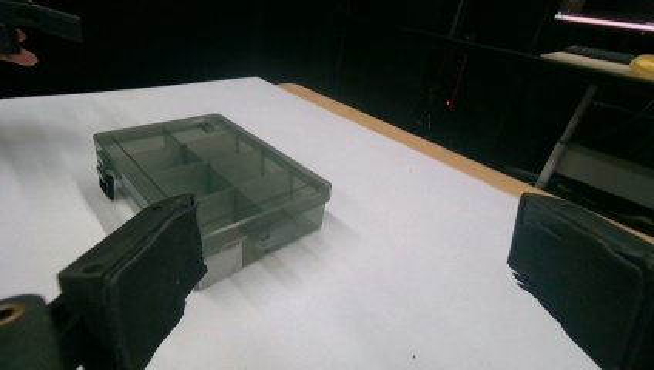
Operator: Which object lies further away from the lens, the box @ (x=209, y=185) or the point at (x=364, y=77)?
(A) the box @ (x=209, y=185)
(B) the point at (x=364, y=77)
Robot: B
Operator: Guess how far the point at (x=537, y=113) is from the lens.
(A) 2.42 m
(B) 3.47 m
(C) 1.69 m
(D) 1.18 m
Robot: C
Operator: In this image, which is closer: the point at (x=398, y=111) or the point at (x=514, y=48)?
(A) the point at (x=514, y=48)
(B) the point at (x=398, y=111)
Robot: A
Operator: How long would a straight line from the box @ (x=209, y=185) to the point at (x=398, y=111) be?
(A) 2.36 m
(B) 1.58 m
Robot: B
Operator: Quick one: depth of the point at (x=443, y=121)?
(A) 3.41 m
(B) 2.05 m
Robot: B
